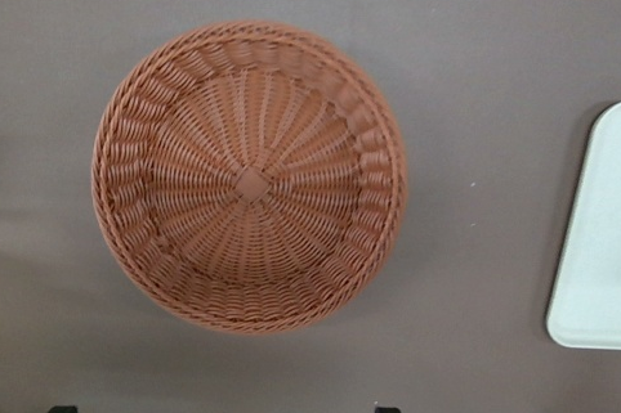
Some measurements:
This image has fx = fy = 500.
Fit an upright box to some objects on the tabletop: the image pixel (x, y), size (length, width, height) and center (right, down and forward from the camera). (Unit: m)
- round wicker basket: [248, 176]; [0.281, 0.279, 0.058]; [-0.059, -0.022, 0.489] m

